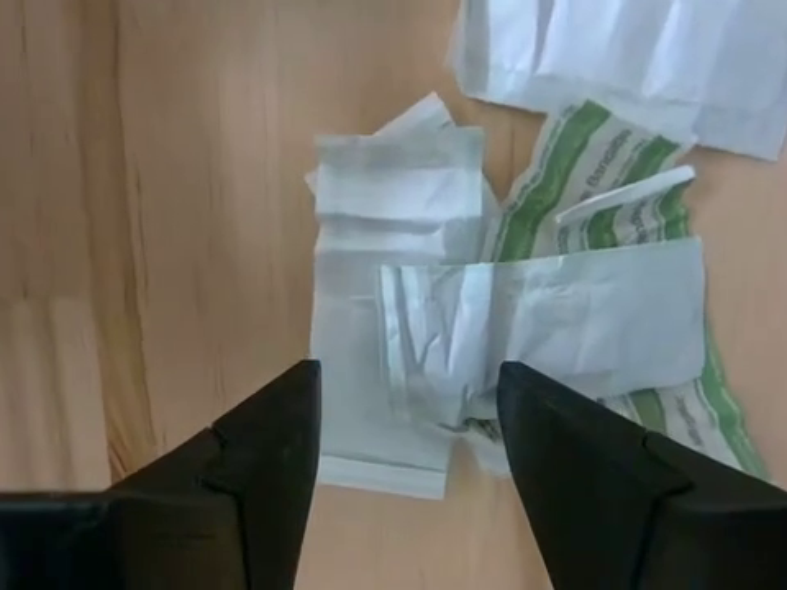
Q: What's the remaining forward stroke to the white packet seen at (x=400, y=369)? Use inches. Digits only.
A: 0.2
